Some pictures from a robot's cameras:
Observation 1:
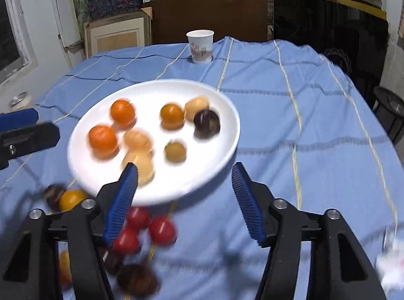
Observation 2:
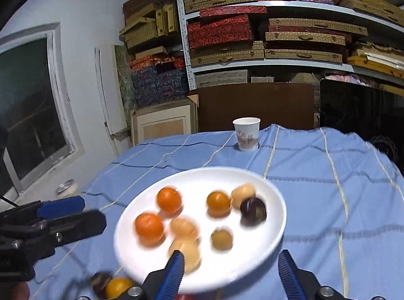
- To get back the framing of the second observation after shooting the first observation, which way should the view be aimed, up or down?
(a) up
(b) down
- a
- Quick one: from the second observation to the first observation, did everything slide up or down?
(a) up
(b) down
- a
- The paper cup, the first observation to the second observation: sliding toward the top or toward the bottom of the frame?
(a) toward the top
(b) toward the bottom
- b
